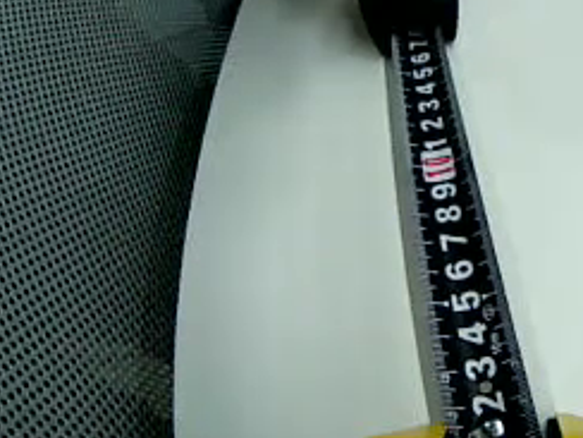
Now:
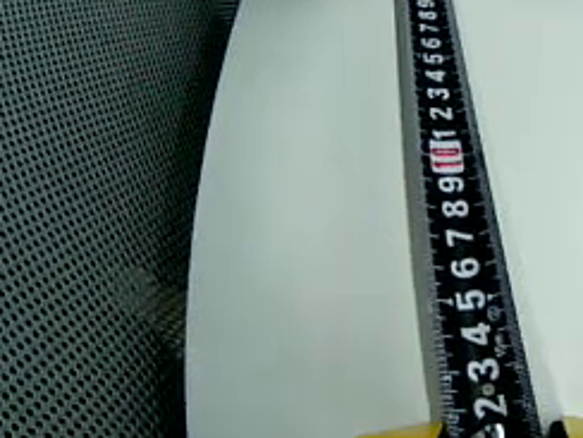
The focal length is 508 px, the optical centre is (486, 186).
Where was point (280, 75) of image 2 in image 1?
[258, 195]
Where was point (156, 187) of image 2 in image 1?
[129, 321]
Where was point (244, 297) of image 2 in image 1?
out of view
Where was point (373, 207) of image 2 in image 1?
[372, 379]
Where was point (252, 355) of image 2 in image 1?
out of view
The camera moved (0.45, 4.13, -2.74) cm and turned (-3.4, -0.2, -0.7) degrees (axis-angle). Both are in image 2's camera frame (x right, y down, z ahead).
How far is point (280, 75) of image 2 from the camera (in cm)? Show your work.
Same point in image 1: (258, 195)
Lens distortion: too large to triangulate
Depth ≈ 21.1 cm
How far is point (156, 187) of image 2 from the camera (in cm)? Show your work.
Same point in image 1: (129, 321)
Lens distortion: too large to triangulate
Depth ≈ 18.9 cm
